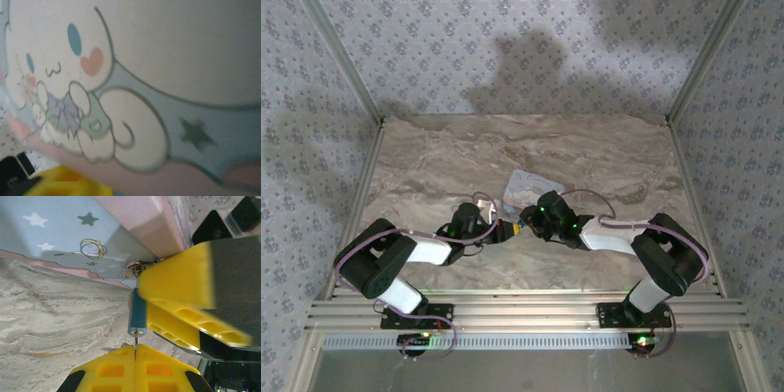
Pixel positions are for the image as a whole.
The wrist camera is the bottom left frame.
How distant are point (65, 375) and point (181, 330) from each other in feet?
0.291

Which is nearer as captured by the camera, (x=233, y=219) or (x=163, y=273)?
(x=163, y=273)

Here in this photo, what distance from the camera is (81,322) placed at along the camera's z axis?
13.2 cm

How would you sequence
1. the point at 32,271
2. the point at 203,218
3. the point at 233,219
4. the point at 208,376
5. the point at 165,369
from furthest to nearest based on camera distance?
the point at 203,218
the point at 208,376
the point at 233,219
the point at 32,271
the point at 165,369

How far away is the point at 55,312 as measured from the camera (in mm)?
116

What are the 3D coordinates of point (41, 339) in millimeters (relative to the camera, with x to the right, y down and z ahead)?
(-61, 30, 105)

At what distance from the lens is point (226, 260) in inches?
2.83

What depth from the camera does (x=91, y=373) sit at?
0.205 feet

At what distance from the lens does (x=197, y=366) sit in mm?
332

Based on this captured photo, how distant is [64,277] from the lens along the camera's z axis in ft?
0.415

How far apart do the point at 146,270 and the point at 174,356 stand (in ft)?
0.669

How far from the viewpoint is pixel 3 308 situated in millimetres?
92

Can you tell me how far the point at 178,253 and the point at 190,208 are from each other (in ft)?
1.877

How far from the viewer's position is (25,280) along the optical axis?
0.341ft

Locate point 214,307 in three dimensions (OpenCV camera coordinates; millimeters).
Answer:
(35, 6, 69)

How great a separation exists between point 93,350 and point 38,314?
0.180ft

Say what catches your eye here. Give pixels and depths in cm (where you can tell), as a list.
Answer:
- small dark-blue padlock (137, 312): 9.0 cm
- thin metal key (135, 344)
- light-blue cartoon tin (61, 232)
